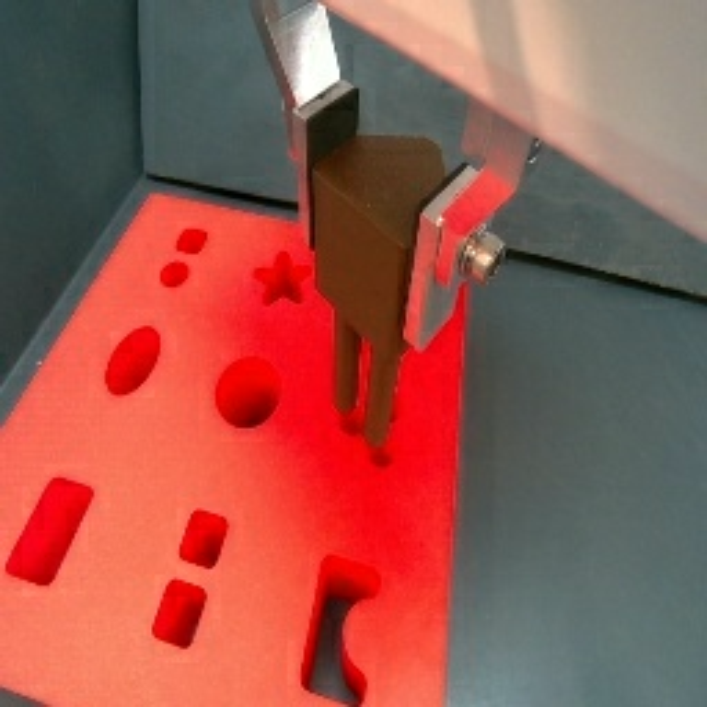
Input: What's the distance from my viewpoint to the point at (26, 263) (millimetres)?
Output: I'd say 304 mm.
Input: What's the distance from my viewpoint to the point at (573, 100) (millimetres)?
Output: I'd say 66 mm.
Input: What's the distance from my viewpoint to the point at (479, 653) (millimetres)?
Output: I'd say 221 mm.
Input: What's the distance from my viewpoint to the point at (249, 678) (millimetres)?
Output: I'd say 170 mm.
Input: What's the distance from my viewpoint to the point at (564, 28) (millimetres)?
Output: I'd say 63 mm.
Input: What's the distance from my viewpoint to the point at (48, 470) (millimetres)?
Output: I'd say 210 mm.
